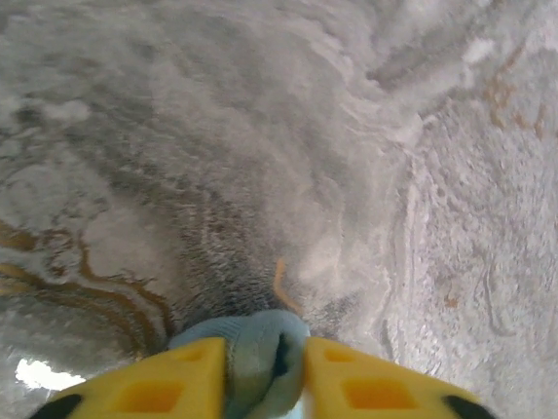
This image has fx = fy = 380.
> From the wrist cam's point of view, where is the blue cloth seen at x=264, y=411 relative to the gripper's aim, horizontally and vertically in cm?
right by 0.1, down by 0.9
